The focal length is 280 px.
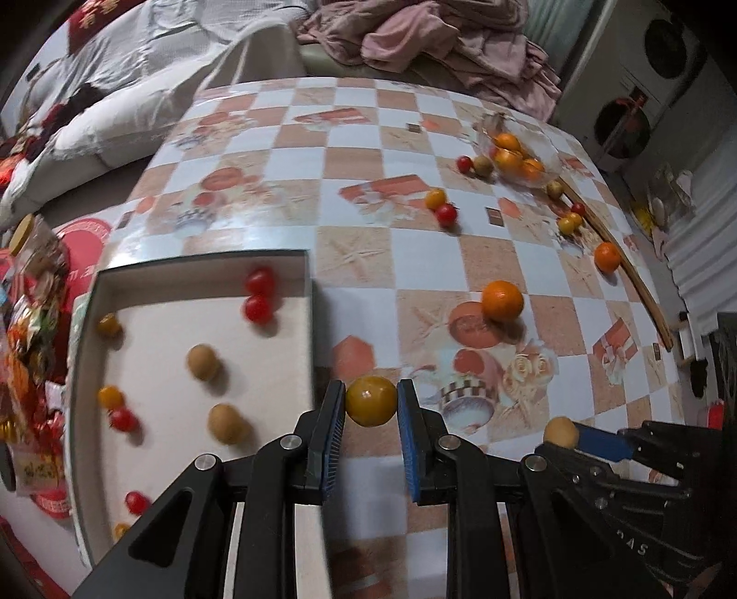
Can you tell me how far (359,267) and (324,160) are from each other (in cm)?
14.9

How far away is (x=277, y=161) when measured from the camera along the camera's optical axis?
0.28 metres

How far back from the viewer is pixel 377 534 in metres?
0.15

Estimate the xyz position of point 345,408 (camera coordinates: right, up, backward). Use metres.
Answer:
(-0.011, -0.040, -0.117)

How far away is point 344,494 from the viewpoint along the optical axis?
16.5 centimetres

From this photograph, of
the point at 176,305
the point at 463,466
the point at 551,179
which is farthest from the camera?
the point at 551,179

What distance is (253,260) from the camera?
196 mm

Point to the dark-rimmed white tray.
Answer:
[305,322]

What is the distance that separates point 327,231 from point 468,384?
17.4 cm

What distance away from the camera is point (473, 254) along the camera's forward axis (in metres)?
0.25

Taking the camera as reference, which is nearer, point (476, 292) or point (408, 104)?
point (476, 292)

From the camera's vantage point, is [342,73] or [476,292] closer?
[476,292]

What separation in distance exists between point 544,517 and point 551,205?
0.38 metres

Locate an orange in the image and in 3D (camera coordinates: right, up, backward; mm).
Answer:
(501, 300), at (100, 11, -203)

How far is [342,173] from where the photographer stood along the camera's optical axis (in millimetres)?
275

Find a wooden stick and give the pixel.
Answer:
(637,281)

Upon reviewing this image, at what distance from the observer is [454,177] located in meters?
0.29

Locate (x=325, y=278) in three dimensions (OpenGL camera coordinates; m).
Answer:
(-0.036, 0.029, -0.225)

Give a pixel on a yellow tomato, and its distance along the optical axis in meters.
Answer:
[371, 400], 0.111 meters

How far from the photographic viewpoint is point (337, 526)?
0.15 metres

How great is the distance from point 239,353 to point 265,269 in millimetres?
65
